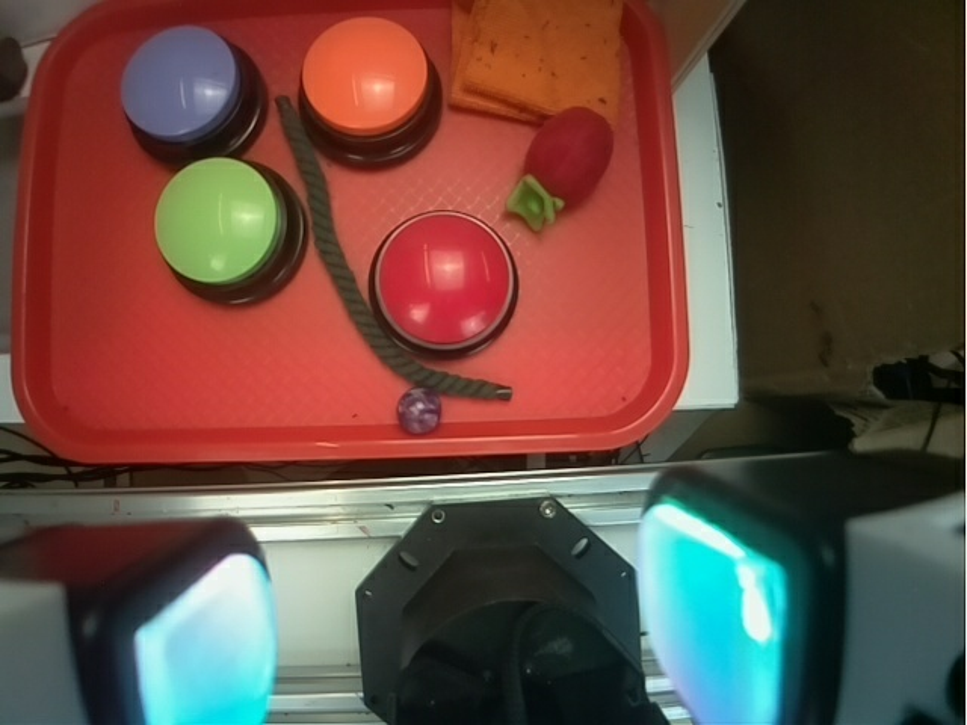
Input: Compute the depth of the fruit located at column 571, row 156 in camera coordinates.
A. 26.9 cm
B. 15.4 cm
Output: A
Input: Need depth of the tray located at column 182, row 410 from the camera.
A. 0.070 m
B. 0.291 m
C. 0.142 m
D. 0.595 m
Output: B
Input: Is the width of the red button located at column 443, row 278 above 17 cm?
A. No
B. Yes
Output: A
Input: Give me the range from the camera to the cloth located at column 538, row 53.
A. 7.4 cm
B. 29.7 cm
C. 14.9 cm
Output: B
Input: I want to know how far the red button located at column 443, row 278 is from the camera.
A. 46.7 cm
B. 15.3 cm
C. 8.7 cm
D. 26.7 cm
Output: D
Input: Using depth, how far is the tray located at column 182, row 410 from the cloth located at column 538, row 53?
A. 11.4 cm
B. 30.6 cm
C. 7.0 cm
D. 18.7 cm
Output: B
